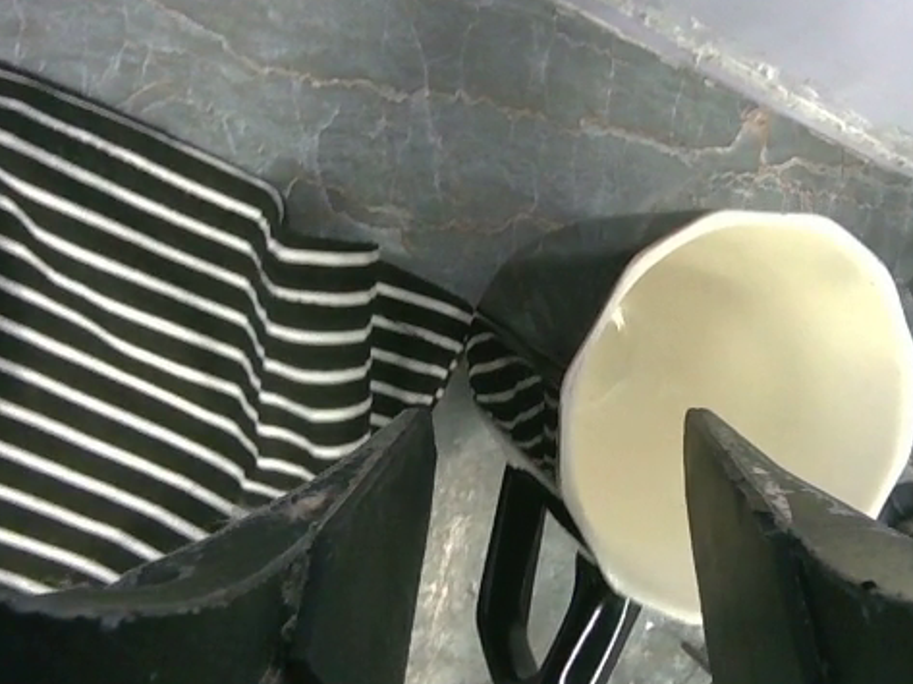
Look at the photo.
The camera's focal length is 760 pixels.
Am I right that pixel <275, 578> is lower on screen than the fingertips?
Yes.
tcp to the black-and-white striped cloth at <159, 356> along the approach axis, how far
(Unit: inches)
1.7 in.
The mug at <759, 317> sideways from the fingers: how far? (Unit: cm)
Right: 5.1 cm.
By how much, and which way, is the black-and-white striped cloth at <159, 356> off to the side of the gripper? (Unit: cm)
Left: 10.7 cm.
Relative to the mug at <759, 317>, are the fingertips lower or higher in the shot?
Lower.
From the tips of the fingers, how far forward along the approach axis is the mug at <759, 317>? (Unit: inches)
1.6 in.
